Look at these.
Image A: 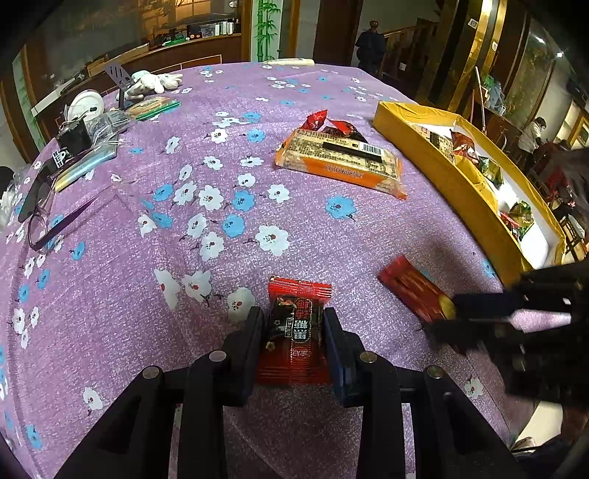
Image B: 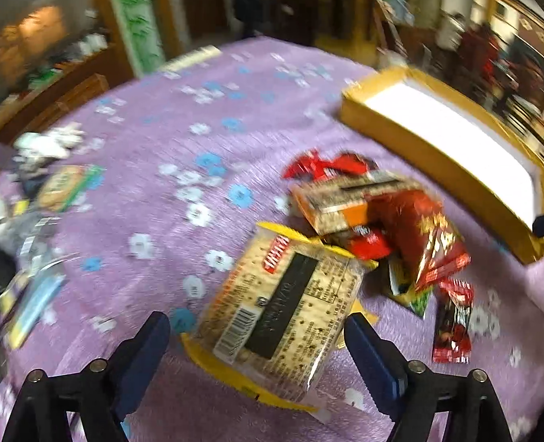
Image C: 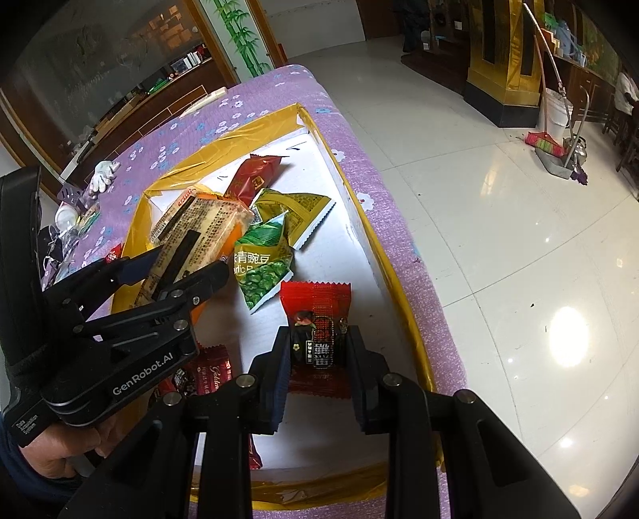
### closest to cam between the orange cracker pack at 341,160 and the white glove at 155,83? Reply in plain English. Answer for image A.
Of the orange cracker pack at 341,160 and the white glove at 155,83, the one in front from the camera's view is the orange cracker pack.

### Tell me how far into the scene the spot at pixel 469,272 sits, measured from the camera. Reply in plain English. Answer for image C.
The distance between the lens and the spot at pixel 469,272 is 88 centimeters.

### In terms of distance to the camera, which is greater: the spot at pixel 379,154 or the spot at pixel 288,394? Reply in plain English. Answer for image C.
Between the spot at pixel 379,154 and the spot at pixel 288,394, the one lying at greater depth is the spot at pixel 379,154.

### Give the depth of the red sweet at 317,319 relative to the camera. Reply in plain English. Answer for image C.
The estimated depth of the red sweet at 317,319 from the camera is 12 centimeters.

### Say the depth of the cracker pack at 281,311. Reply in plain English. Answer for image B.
The cracker pack at 281,311 sits 12 centimeters from the camera.

